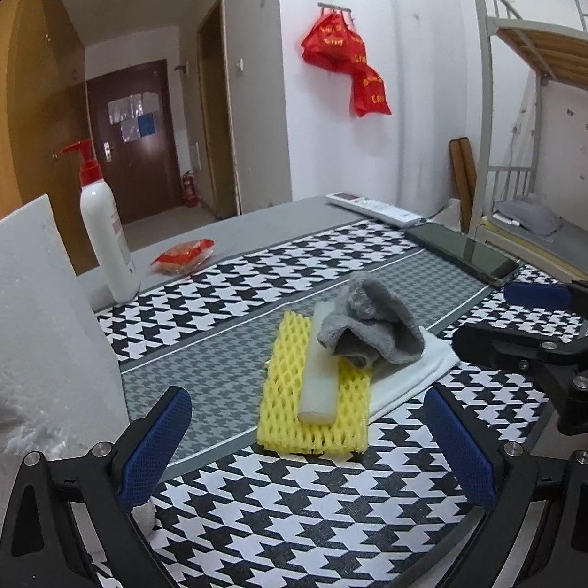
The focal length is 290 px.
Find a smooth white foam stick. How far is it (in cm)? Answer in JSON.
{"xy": [319, 377], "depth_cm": 17.5}
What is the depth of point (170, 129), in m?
2.81
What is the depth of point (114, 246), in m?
0.26
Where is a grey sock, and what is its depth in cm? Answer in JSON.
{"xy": [373, 325], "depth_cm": 19.1}
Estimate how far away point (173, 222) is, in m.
2.88
